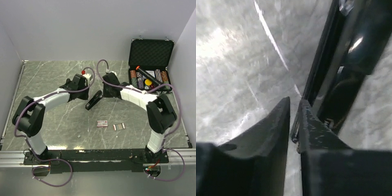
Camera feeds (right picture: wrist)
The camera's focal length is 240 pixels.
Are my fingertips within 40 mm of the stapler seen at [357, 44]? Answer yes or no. no
